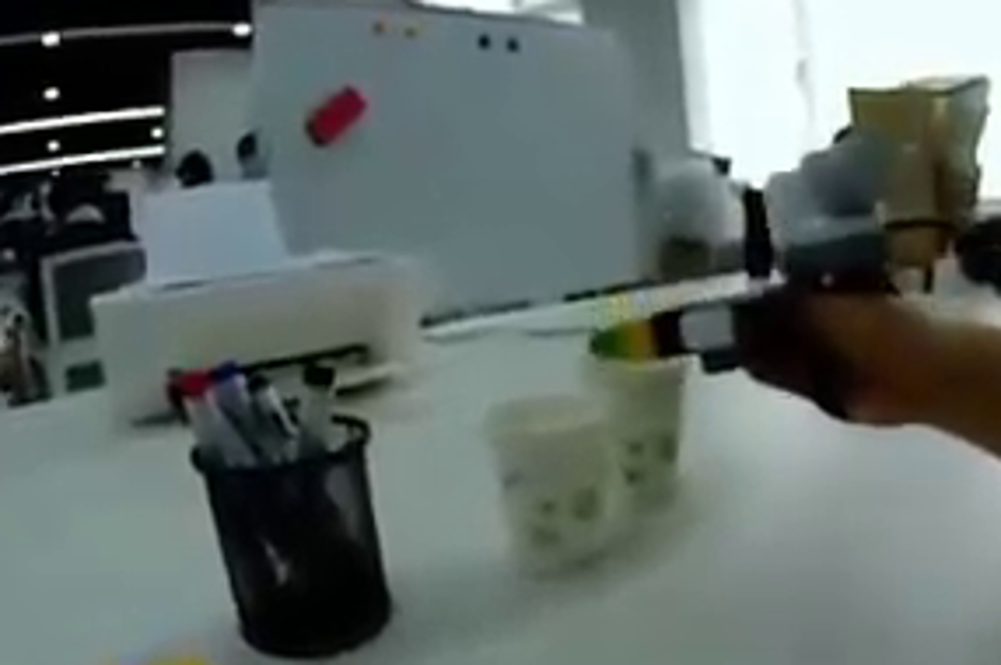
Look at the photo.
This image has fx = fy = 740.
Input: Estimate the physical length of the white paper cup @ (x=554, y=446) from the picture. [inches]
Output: 3.9
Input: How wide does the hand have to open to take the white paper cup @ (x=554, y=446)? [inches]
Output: 2.3
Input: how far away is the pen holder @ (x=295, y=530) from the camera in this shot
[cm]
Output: 30.2
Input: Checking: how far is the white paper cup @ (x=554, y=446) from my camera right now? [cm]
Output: 37.2
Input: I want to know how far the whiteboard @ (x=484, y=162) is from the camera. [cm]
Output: 141.0
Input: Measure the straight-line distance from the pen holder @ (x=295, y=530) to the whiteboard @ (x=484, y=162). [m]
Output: 1.192
